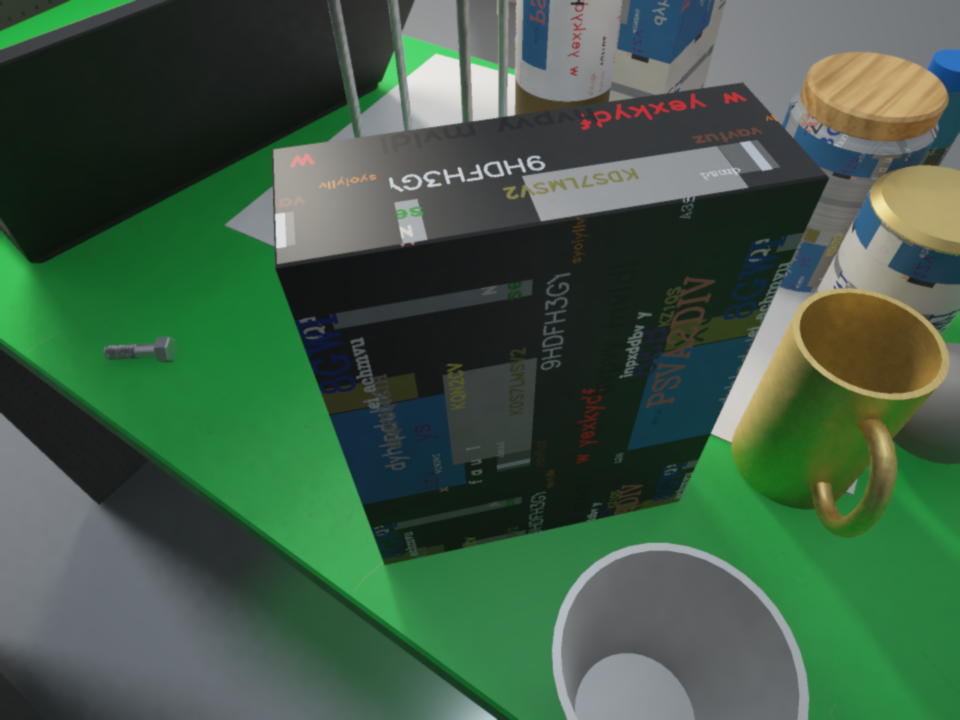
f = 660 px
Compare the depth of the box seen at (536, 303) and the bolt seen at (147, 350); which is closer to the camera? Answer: The box.
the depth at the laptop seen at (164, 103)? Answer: 43.8 cm.
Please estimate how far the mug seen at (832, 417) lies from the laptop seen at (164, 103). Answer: 44.2 cm.
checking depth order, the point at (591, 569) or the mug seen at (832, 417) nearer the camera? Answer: The point at (591, 569).
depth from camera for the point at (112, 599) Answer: 108.2 cm.
